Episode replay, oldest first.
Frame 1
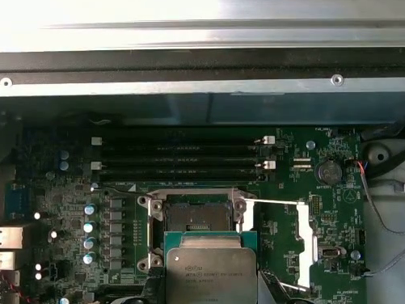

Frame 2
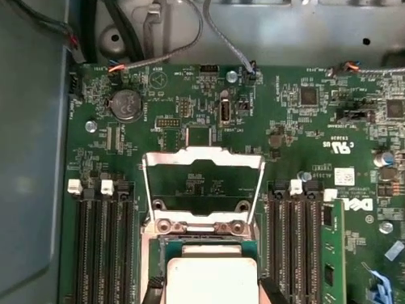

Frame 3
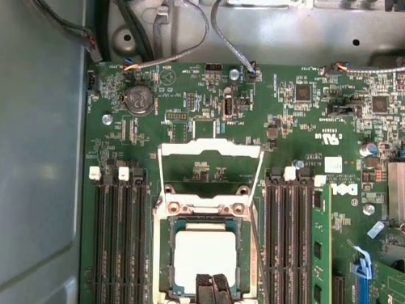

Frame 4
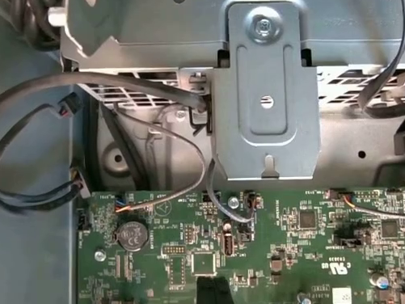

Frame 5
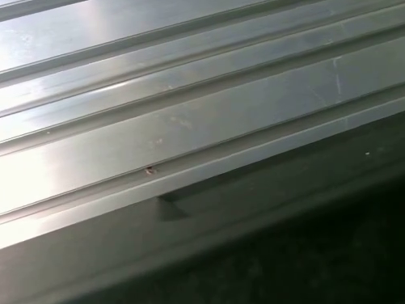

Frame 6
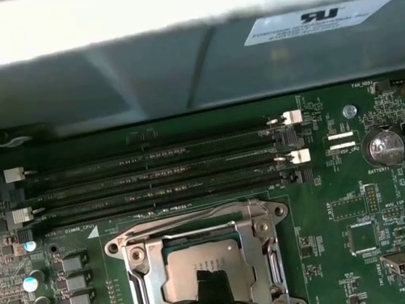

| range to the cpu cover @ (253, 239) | 17 cm |
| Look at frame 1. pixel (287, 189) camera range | 28 cm |
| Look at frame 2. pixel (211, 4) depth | 24 cm |
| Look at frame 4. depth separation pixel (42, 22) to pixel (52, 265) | 4 cm |
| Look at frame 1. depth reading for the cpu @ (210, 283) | 15 cm |
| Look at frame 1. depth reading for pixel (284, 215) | 28 cm |
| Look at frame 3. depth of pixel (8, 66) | 14 cm |
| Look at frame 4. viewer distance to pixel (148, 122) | 25 cm |
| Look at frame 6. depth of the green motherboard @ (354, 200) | 19 cm |
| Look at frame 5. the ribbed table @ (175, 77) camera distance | 20 cm |
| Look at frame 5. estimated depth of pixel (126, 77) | 20 cm |
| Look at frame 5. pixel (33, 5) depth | 19 cm |
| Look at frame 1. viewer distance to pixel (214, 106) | 21 cm |
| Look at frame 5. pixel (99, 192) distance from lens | 19 cm |
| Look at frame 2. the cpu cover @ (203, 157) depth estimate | 16 cm |
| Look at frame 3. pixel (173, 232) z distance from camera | 23 cm |
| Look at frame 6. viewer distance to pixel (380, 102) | 19 cm |
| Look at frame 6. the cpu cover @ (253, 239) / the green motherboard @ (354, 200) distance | 6 cm |
